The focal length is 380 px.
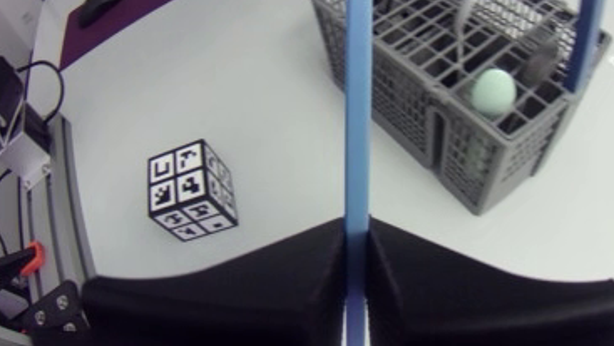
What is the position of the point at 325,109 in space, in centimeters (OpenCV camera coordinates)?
(1.9, -6.5, 38.6)

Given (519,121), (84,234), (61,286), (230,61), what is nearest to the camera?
(519,121)

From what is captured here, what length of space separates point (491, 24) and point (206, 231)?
0.295 meters

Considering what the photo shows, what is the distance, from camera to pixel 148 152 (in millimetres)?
419

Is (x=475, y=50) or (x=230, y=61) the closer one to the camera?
(x=475, y=50)

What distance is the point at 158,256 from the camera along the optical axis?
34.8cm

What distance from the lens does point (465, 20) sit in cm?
21.9

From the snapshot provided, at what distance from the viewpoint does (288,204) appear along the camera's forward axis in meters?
0.343

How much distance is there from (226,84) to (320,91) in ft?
0.395

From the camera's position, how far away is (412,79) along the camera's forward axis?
241mm

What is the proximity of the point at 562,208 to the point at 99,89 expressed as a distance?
1.998ft

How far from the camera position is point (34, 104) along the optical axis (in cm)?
55.4

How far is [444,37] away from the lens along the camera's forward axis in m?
0.242

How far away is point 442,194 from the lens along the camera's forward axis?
31.1 cm

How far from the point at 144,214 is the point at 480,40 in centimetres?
35.4

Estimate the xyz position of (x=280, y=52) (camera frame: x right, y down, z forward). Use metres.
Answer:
(-0.035, -0.145, 0.447)

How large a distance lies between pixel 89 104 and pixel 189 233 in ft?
1.031

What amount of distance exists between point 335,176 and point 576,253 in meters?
0.224

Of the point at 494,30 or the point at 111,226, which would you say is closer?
the point at 494,30

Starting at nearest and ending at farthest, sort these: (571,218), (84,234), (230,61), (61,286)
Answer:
(571,218), (61,286), (84,234), (230,61)

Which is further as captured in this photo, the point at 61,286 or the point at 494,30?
the point at 61,286

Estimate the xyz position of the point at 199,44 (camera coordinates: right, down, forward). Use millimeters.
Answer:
(-154, -175, 497)

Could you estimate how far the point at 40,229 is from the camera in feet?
1.161
